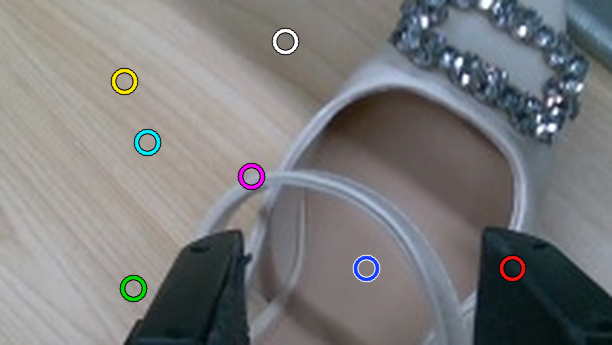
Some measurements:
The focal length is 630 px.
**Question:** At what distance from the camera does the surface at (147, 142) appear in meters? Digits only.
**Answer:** 0.219

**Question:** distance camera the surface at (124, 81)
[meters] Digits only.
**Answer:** 0.226

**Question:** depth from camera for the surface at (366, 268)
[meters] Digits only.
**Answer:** 0.191

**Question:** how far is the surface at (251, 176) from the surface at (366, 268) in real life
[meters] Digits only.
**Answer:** 0.049

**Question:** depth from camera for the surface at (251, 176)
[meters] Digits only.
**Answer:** 0.208

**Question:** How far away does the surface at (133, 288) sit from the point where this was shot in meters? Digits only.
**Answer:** 0.205

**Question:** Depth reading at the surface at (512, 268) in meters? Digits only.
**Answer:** 0.089

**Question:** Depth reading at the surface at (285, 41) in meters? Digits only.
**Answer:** 0.229

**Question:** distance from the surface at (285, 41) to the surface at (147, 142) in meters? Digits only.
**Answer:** 0.061

